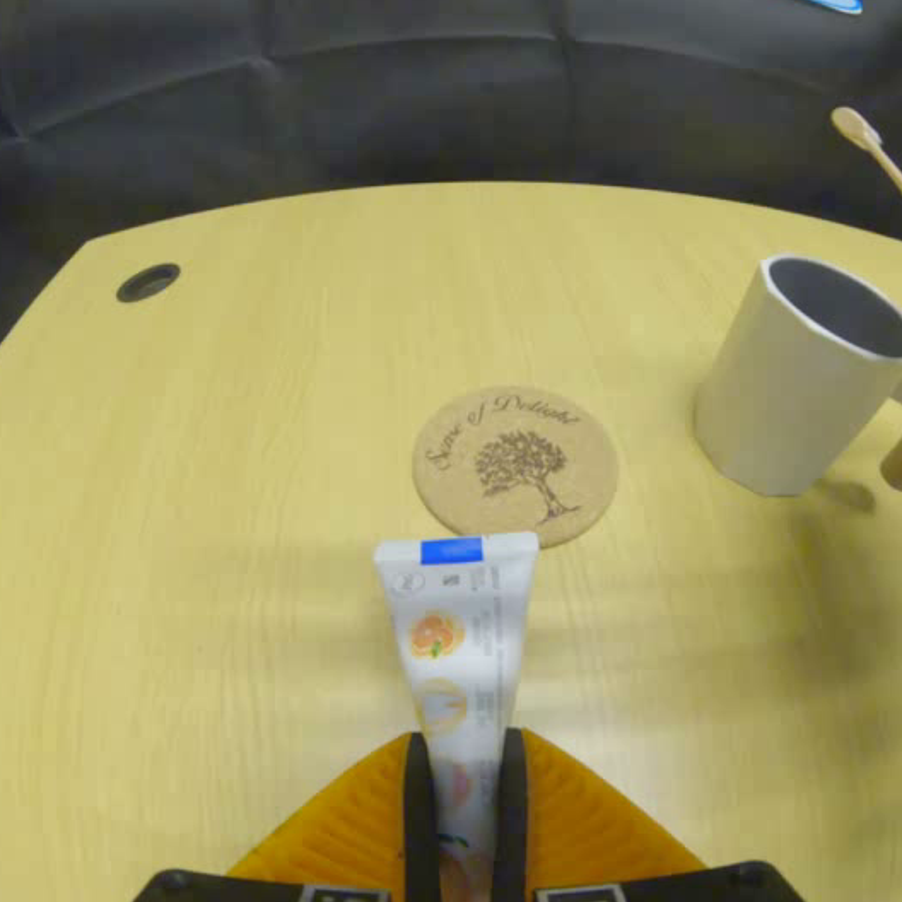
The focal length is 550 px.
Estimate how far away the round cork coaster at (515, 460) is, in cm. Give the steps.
Physical span ≈ 9.7 cm
Opposite edges: (414, 447), (616, 480)
Apparent span = √((616 - 414)² + (480 - 447)²) = 205 px
Distance = focal length · physical span / apparent span = 550 · 9.7 / 205 = 26.0 cm
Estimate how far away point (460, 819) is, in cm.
10.7
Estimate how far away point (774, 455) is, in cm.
22.1
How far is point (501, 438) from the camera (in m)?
0.262
